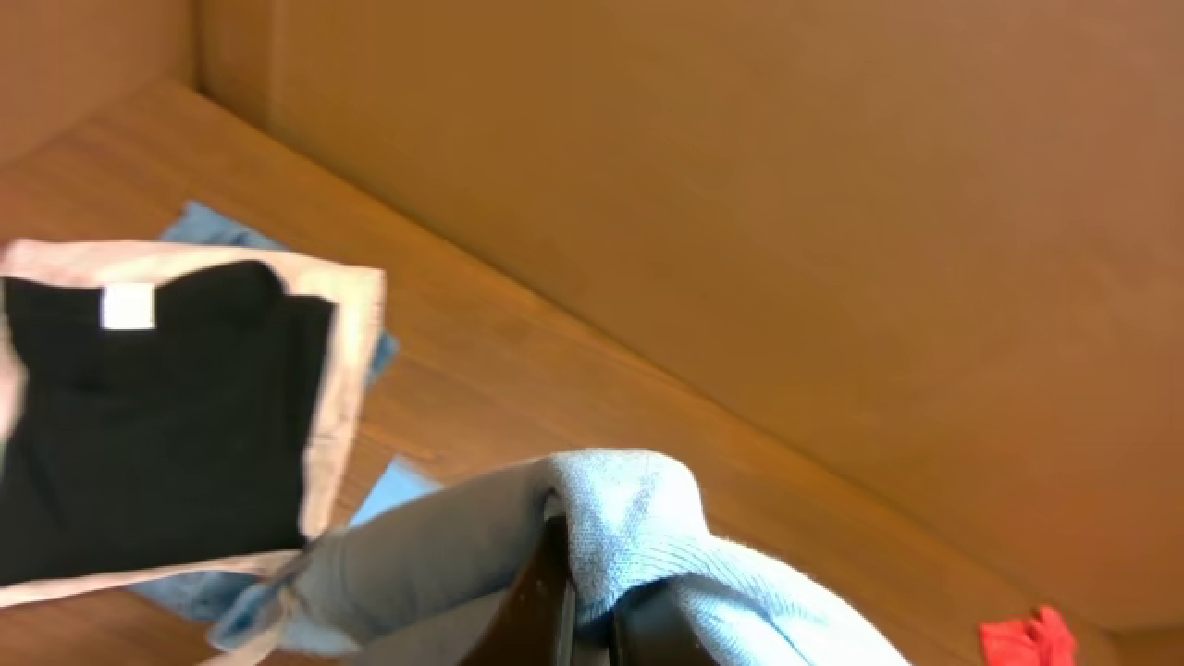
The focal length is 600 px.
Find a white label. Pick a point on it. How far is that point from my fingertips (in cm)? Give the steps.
Where the fingertips would meet: pixel (588, 546), depth ≈ 9.5 cm
White label: pixel (130, 296), depth ≈ 43.7 cm
Ahead = object depth - fingertip depth = 43.7 - 9.5 = 34.2 cm
Right of the fingertips ≈ -34.0 cm
Down from the fingertips ≈ -6.1 cm
Total distance = sqrt(ahead^2 + right^2 + down^2) = sqrt(34.2^2 + (-34.0)^2 + (-6.1)^2) = 48.6 cm
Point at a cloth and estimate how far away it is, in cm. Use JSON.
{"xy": [1033, 641], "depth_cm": 89.1}
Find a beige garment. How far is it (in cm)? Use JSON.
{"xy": [63, 265], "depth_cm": 44.6}
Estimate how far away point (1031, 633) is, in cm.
90.1
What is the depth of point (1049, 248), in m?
0.524
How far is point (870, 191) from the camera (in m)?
0.537
